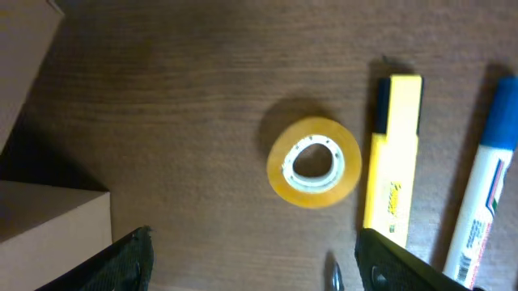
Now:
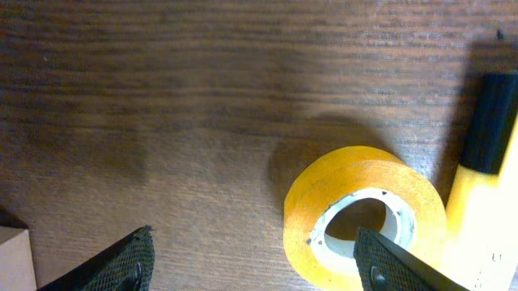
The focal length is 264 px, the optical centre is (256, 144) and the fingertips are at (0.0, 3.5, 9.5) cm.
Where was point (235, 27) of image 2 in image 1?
[236, 60]
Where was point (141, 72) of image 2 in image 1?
[183, 89]
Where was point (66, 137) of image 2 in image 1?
[137, 130]
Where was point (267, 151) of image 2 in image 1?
[258, 131]
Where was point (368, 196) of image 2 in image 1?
[318, 142]
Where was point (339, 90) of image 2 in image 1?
[299, 93]
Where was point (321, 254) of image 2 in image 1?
[290, 185]
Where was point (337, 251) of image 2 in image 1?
[301, 187]
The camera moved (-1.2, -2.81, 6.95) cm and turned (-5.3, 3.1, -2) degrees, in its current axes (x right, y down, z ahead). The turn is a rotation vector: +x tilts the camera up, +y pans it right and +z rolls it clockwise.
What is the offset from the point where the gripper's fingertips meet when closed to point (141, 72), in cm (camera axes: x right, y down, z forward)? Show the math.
Match in image 1: (183, 89)
Lens distortion: small
Corrected for the turn = (183, 89) rotated by (5.3, -3.1, 2) degrees = (168, 59)
Disparity in x = 168 - 141 = 27 px
Pixels from centre = 168 - 256 = -88 px
Depth = (focal length · move right - pixels from centre · move ahead) / disparity = (264 · (-1.2) - (-88) · 6.95) / 27 = (-316.8 - (-611.6)) / 27 = 294.8 / 27 = 10.9 cm
Right of the camera = (x - centre x) · depth / focal length = (141 - 256) · 10.9 / 264 = -4.7 cm
Down from the camera = (y - centre y) · depth / focal length = (72 - 144) · 10.9 / 264 = -3.0 cm
From the fingertips = (right, down, depth) - fingertips = (-4.7, -3.0, 10.9) - (0.0, 3.5, 9.5) = (-4.7, -6.5, 1.4) cm
Between the fingers? no
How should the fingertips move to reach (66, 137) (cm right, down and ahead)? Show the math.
Match in image 1: (137, 130)
Lens distortion: small
Corrected for the turn = (137, 130) rotated by (5.3, -3.1, 2) degrees = (119, 100)
Disparity in x = 119 - 66 = 53 px
Pixels from centre = 119 - 256 = -137 px
Depth = (focal length · move right - pixels from centre · move ahead) / disparity = (264 · (-1.2) - (-137) · 6.95) / 53 = (-316.8 - (-952.15)) / 53 = 635.35 / 53 = 12.0 cm
Right of the camera ≈ -8.8 cm
Down from the camera ≈ -0.3 cm
From the fingertips = (right, down, depth) - fingertips = (-8.8, -0.3, 12.0) - (0.0, 3.5, 9.5) = (-8.8, -3.8, 2.5) cm
Between the fingers? no
